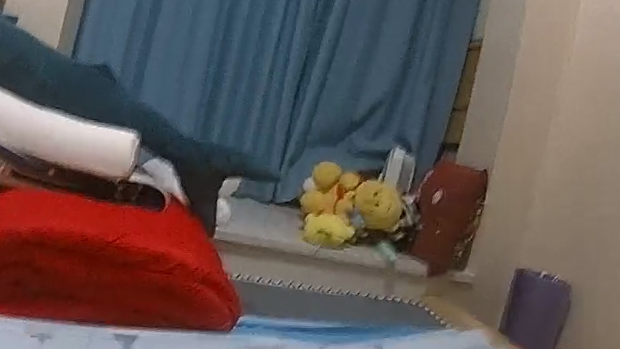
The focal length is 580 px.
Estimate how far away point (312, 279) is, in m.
1.811
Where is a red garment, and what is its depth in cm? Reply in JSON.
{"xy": [39, 253], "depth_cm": 108.3}
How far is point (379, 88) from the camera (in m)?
2.459
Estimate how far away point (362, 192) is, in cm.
191.5
